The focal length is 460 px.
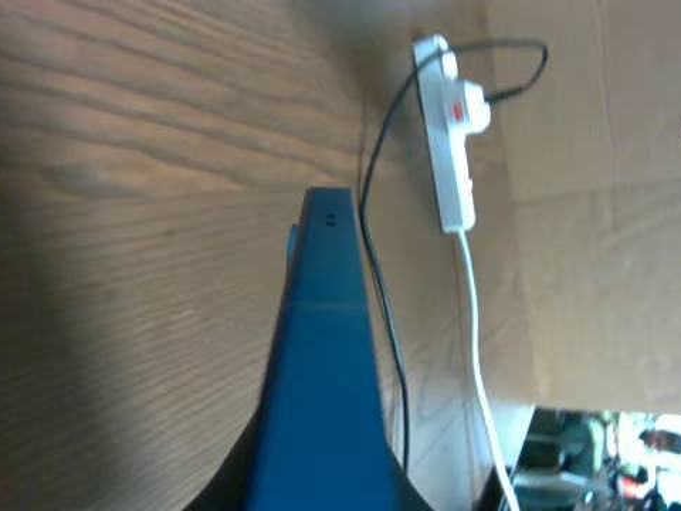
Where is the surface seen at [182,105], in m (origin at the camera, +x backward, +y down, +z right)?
(-0.213, -0.070, -0.074)

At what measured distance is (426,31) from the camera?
547 millimetres

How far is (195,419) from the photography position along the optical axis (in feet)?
0.660

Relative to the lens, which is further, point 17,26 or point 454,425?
point 454,425

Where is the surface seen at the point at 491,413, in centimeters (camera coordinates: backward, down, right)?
(-61.5, 20.8, 19.8)

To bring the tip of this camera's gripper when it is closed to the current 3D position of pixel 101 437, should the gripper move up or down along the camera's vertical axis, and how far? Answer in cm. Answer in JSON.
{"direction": "down", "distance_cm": 3.3}

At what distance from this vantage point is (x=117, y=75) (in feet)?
0.604

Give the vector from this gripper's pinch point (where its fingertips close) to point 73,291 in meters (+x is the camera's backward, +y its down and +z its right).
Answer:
(-0.065, -0.021, -0.090)

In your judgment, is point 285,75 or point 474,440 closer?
point 285,75

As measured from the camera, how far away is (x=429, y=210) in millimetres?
490

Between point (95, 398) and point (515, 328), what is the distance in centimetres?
75.1

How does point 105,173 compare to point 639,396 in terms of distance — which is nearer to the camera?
point 105,173

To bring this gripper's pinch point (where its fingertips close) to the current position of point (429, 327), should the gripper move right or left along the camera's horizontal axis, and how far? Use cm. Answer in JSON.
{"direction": "right", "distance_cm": 9.1}

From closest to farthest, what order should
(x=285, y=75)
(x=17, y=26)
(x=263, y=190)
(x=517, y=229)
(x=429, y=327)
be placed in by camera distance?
(x=17, y=26) < (x=263, y=190) < (x=285, y=75) < (x=429, y=327) < (x=517, y=229)

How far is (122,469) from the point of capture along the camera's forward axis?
17.0cm

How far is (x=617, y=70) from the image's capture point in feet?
2.484

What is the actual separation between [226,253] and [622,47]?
31.31 inches

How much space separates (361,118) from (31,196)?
270 millimetres

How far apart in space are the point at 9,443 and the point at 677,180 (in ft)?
2.924

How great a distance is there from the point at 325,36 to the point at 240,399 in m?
0.262

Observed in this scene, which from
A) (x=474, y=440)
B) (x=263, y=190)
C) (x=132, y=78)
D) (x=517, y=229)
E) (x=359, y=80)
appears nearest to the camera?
(x=132, y=78)

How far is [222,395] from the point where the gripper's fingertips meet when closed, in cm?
13.6

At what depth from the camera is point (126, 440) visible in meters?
0.172

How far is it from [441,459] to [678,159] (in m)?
0.621

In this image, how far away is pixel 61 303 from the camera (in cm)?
15.6

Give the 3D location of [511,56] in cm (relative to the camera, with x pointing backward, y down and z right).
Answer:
(-83.7, -35.7, 30.5)

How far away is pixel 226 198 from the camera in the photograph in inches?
9.14
